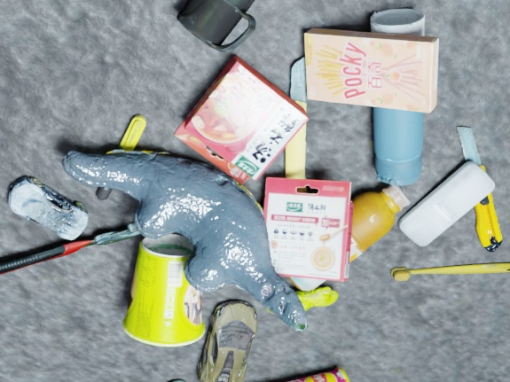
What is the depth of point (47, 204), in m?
1.003
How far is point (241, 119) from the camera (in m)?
0.968
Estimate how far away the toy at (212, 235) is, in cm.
100.4
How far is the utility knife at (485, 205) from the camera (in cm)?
112.7
